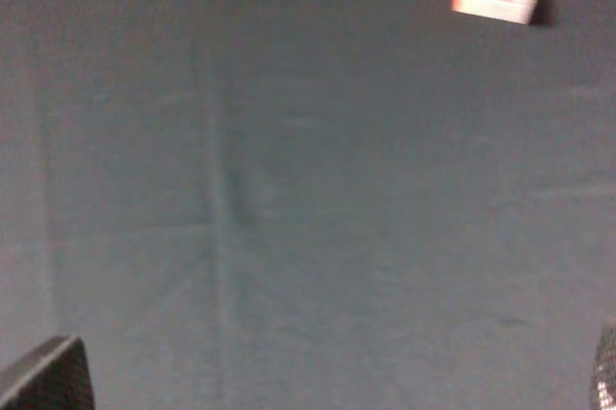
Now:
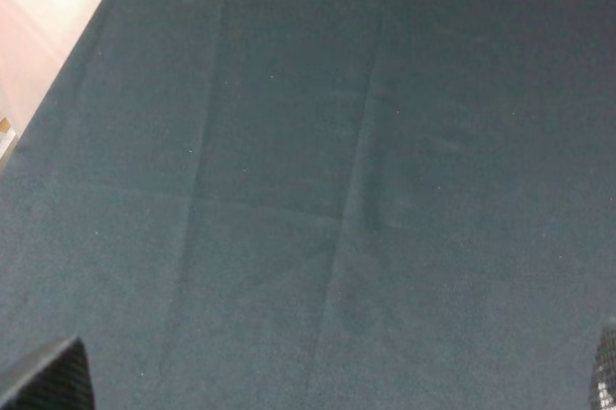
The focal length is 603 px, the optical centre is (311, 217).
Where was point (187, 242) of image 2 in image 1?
[55, 291]
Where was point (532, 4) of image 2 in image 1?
out of view
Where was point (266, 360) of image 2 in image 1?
[173, 387]
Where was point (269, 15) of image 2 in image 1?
[81, 32]
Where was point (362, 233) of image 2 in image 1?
[237, 232]
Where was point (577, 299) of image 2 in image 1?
[448, 238]
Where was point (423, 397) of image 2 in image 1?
[336, 372]
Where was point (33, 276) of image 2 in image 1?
out of view
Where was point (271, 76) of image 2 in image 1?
[101, 96]
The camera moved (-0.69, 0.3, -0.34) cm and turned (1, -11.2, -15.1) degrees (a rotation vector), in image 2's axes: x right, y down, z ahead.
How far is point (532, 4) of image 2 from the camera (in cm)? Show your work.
In image 1: out of view, so can't triangulate
Depth ≈ 53.2 cm
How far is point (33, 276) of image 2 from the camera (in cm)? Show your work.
In image 1: out of view, so can't triangulate
Depth ≈ 37.6 cm
